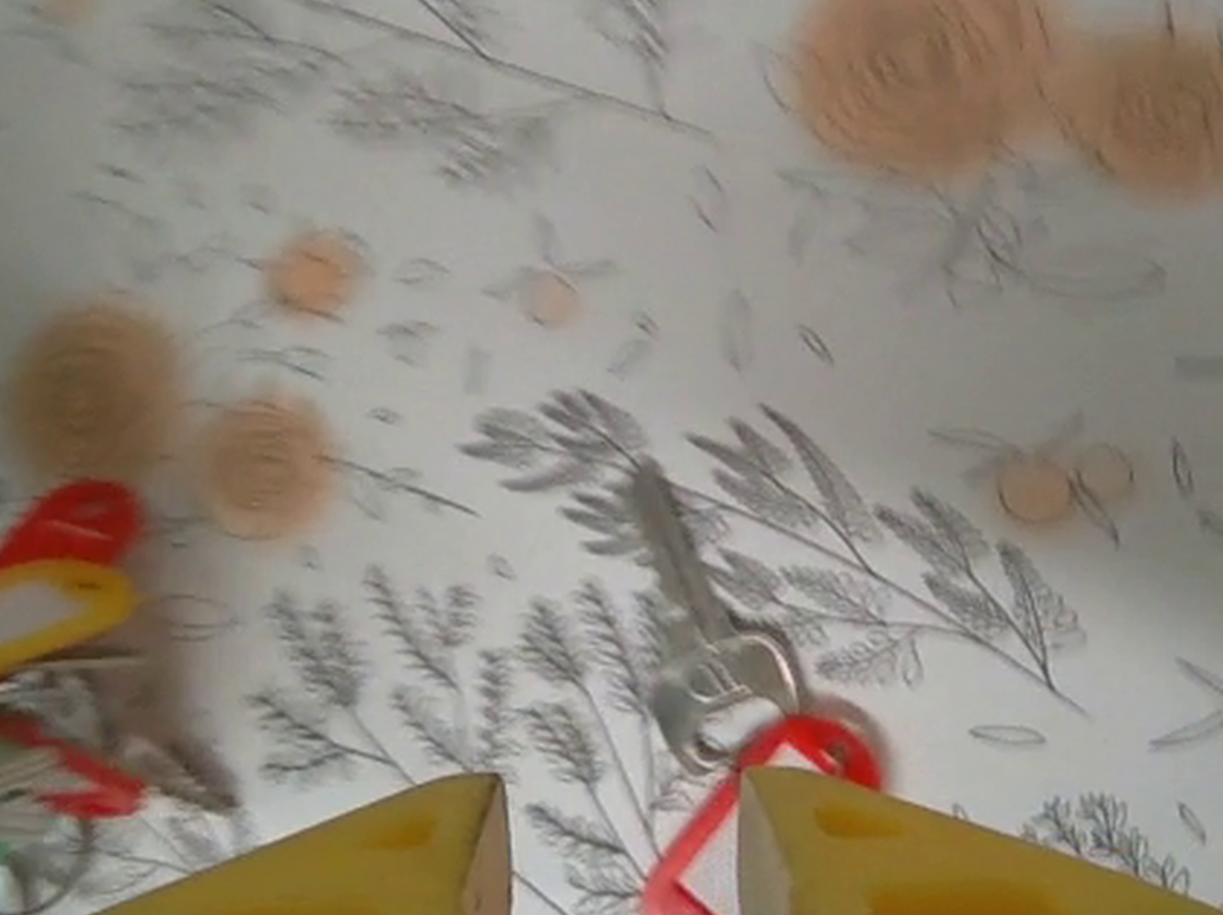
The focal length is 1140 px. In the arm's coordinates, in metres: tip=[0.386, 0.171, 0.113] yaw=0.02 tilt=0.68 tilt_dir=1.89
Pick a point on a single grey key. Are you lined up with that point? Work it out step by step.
Single grey key: at (689, 614)
Going straight down, the gripper lands at: (756, 719)
Offset right in the image ≈ -0.011 m
Offset up in the image ≈ 0.017 m
Image right, in the arm's axes = (cos(yaw), sin(yaw)) = (cos(0.02), sin(0.02)) = (1.000, 0.020)
Image up, in the arm's axes = (-sin(yaw), cos(yaw)) = (-0.020, 1.000)
Move = offset right × image right + offset up × image up = -0.011 × (1.000, 0.020) + 0.017 × (-0.020, 1.000) = (-0.011, 0.017) m
New position = tip + move = (0.386, 0.171) + (-0.011, 0.017) = (0.375, 0.188) m
Distance to move = √((-0.011)² + 0.017²) = 0.02025 m
Lined up (within 0.02 m)? 0.02025 ≥ 0.02, so no
